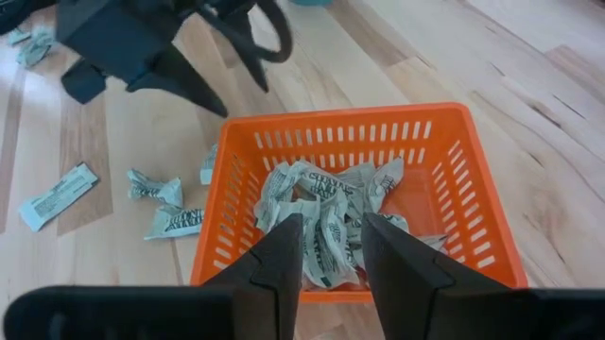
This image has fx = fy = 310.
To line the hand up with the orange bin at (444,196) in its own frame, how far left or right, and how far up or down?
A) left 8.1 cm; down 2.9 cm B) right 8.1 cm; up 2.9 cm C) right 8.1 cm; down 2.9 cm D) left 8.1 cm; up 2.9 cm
C
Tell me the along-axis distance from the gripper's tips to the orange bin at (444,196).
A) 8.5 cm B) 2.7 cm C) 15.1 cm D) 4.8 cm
A
